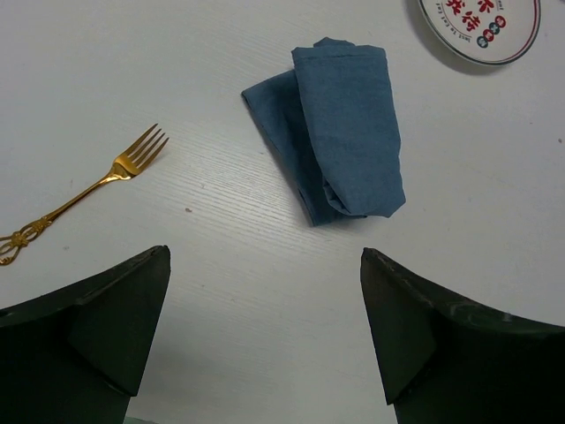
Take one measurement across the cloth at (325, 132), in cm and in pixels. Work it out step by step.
True size ≈ 13.1 cm
Edge pixels: (272, 142), (395, 120)
Size in the image = sqrt((395 - 272)^2 + (142 - 120)^2) = 125 px
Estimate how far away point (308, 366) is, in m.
0.374
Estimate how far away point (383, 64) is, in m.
0.349
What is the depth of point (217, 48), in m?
0.386
